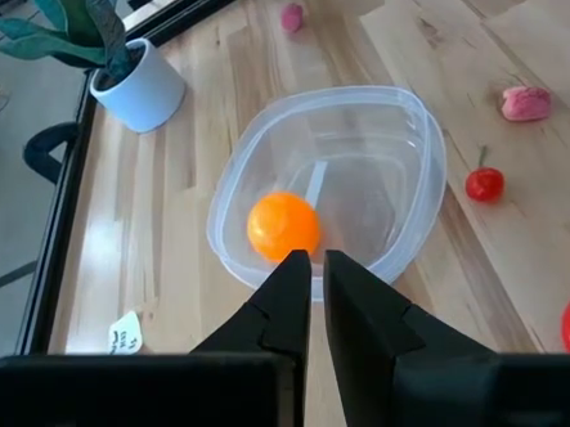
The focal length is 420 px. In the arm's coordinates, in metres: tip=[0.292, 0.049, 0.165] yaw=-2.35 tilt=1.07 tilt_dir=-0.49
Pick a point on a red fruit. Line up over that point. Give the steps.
Red fruit: pixel (485, 180)
Where the gripper would land: (446, 397)
Gap right in the picture ≈ 0.056 m
Gap up in the picture ≈ 0.123 m
Picture right, in the arm's axes = (cos(yaw), sin(yaw)) = (cos(-2.35), sin(-2.35)) = (-0.703, -0.711)
Picture up, in the arm's axes = (-sin(yaw), cos(yaw)) = (0.711, -0.703)
Move = gap right * picture right + gap up * picture up = 0.056 * (-0.703, -0.711) + 0.123 * (0.711, -0.703) = (0.048, -0.126) m
New position = tip + move = (0.292, 0.049) + (0.048, -0.126) = (0.340, -0.077) m
Length of the move = sqrt(0.048^2 + (-0.126)^2) = 0.135 m
Lined up before moving (within 0.02 m)? 0.135 >= 0.02, so no
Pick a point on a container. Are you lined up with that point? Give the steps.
Container: pixel (342, 144)
Where the gripper would land: (446, 397)
Gap right in the picture ≈ -0.040 m
Gap up in the picture ≈ 0.208 m
Picture right, in the arm's axes = (cos(yaw), sin(yaw)) = (cos(-2.35), sin(-2.35)) = (-0.703, -0.711)
Picture up, in the arm's axes = (-sin(yaw), cos(yaw)) = (0.711, -0.703)
Move = gap right * picture right + gap up * picture up = -0.040 * (-0.703, -0.711) + 0.208 * (0.711, -0.703) = (0.176, -0.118) m
New position = tip + move = (0.292, 0.049) + (0.176, -0.118) = (0.468, -0.069) m
Length of the move = sqrt(0.176^2 + (-0.118)^2) = 0.212 m
Lined up (within 0.02 m)? 0.212 >= 0.02, so no
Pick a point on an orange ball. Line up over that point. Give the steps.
Orange ball: pixel (283, 220)
Where the gripper would land: (446, 397)
Gap right in the picture ≈ -0.078 m
Gap up in the picture ≈ 0.118 m
Picture right, in the arm's axes = (cos(yaw), sin(yaw)) = (cos(-2.35), sin(-2.35)) = (-0.703, -0.711)
Picture up, in the arm's axes = (-sin(yaw), cos(yaw)) = (0.711, -0.703)
Move = gap right * picture right + gap up * picture up = -0.078 * (-0.703, -0.711) + 0.118 * (0.711, -0.703) = (0.139, -0.027) m
New position = tip + move = (0.292, 0.049) + (0.139, -0.027) = (0.431, 0.022) m
Length of the move = sqrt(0.139^2 + (-0.027)^2) = 0.142 m
Lined up before moving (within 0.02 m)? 0.142 >= 0.02, so no
